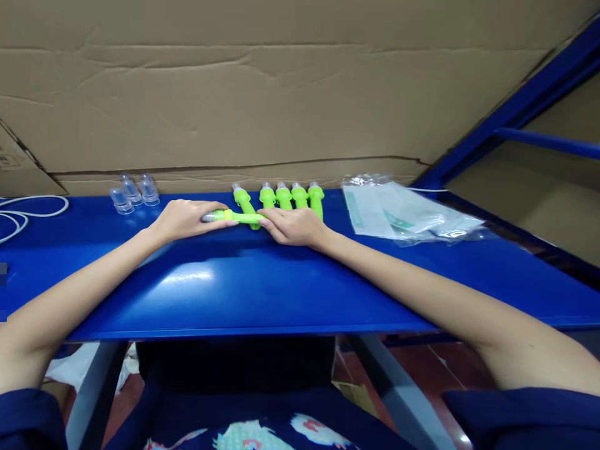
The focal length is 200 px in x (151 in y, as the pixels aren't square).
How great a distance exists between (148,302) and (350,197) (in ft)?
1.65

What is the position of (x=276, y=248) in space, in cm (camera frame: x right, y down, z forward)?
(-3.8, 5.4, 35.9)

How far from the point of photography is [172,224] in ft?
0.79

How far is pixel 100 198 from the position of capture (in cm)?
35.8

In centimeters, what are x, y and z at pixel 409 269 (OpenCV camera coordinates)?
(12.8, 7.6, 34.2)

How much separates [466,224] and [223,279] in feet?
1.47

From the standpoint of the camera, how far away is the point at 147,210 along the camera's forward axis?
40.1 cm

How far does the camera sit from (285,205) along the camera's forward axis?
45.4 cm

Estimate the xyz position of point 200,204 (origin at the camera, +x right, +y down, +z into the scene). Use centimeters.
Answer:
(-13.5, -4.1, 26.3)

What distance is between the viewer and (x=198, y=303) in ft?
0.81

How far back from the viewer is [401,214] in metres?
0.52

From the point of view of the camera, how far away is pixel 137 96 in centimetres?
24.3

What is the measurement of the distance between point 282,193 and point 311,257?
0.660ft

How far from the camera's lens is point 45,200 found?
0.880 ft

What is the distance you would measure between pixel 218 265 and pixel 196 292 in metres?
0.06

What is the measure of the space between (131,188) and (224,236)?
0.843 ft

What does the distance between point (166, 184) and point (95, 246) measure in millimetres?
251

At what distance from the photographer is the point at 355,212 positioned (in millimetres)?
510
